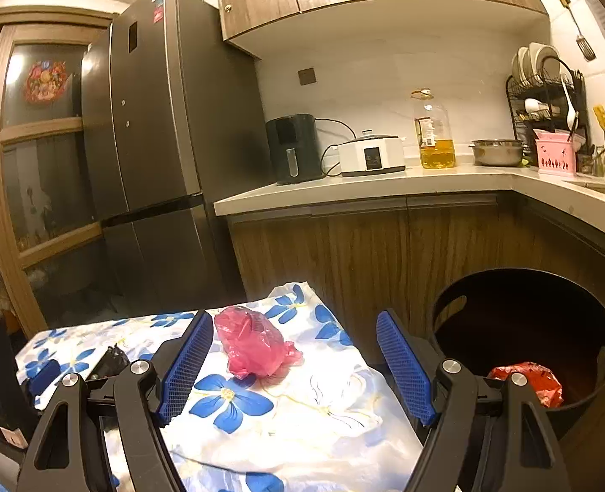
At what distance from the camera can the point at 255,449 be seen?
0.177 meters

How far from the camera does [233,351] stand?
27.6cm

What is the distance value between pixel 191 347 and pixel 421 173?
78.0 centimetres

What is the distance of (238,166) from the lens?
1040 millimetres

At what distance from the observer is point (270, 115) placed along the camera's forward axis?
1.266 metres

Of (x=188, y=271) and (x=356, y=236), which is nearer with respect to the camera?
(x=356, y=236)

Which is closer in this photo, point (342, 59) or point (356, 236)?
point (356, 236)

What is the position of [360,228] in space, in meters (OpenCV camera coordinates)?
(0.172, -0.052, 0.766)

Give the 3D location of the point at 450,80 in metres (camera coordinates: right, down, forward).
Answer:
(0.724, -0.803, 0.927)

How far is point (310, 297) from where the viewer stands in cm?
43.6

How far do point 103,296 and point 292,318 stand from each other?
1257 millimetres

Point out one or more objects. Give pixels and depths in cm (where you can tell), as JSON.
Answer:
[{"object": "crumpled pink plastic bag", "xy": [253, 346], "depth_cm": 25.9}, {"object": "round black plastic bin", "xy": [591, 310]}, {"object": "red crinkled foil wrapper", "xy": [544, 383]}]

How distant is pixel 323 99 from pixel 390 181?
744mm

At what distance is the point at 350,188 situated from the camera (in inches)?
28.54

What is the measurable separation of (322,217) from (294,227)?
99 millimetres

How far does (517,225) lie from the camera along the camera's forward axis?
588mm

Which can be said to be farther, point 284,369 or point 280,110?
point 280,110

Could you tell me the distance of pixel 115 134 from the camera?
2.566 feet
